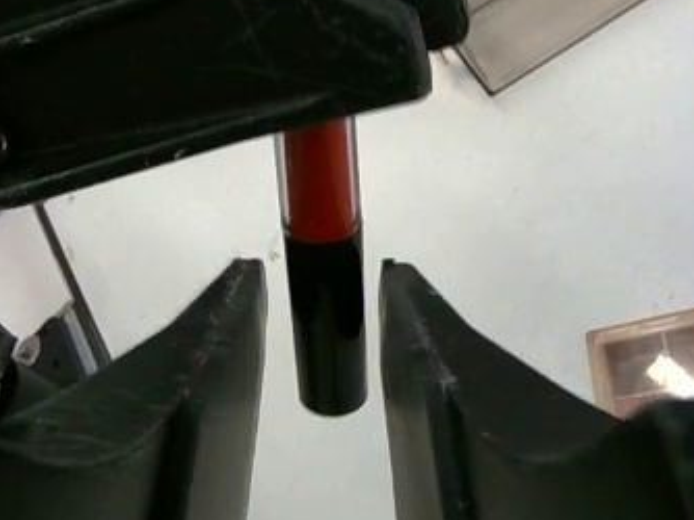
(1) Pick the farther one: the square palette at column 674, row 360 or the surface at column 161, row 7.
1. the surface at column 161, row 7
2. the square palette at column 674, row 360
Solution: 2. the square palette at column 674, row 360
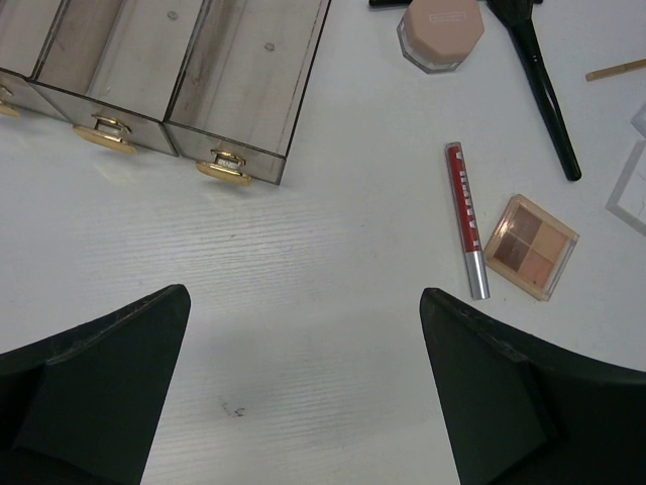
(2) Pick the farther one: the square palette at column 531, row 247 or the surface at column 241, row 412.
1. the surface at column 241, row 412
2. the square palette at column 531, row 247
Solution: 2. the square palette at column 531, row 247
